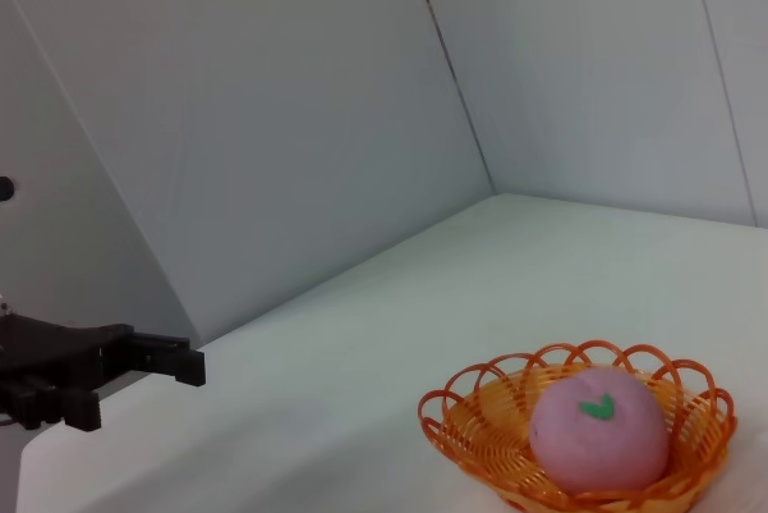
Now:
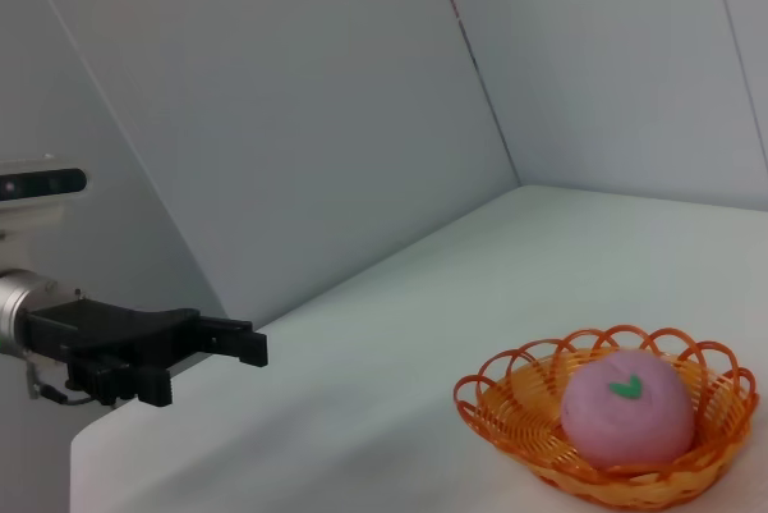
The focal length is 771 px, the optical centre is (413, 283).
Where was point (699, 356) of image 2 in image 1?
[674, 375]
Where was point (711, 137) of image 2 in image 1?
[690, 148]
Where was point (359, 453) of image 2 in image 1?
[319, 470]
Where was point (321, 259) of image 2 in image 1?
[290, 264]
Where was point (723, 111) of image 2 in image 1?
[703, 122]
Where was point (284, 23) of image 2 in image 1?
[256, 21]
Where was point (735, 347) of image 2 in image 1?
[710, 366]
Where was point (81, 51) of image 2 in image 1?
[41, 43]
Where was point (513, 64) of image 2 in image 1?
[490, 70]
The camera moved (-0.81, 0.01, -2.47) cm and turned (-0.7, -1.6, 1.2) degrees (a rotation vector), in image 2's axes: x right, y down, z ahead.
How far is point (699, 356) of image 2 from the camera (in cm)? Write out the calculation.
In image 1: (674, 375)
Lens distortion: small
Without the rotation = (674, 375) rotated by (0.7, 1.6, -1.2) degrees = (700, 361)
Shift in y = 361 - 356 = 5 px, too small to triangulate
Depth ~ 42.4 cm
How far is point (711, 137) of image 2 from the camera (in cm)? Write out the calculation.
In image 1: (690, 148)
Lens distortion: small
Without the rotation = (690, 148) rotated by (0.7, 1.6, -1.2) degrees = (712, 131)
Shift in y = 131 - 137 = -6 px, too small to triangulate
Depth ~ 66.3 cm
